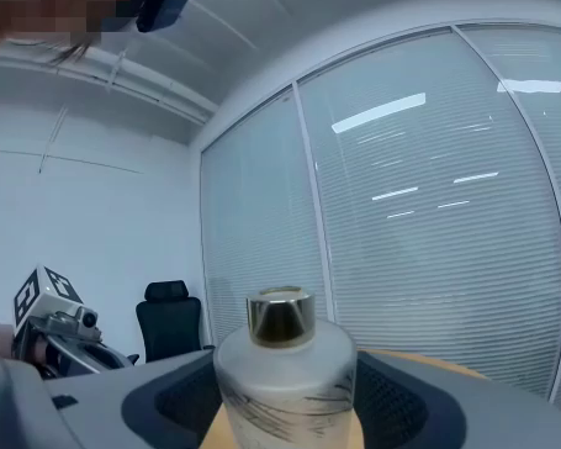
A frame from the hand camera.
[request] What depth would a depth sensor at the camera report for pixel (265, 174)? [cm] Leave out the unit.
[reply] 119.1
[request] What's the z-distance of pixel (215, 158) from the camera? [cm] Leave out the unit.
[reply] 158.0
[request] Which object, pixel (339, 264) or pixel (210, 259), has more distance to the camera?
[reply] pixel (210, 259)
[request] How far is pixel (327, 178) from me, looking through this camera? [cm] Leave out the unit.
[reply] 93.8
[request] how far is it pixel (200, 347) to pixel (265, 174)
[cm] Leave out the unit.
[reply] 138.7
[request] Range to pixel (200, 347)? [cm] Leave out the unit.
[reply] 120.7
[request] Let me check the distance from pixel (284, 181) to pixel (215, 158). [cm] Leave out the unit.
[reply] 83.0
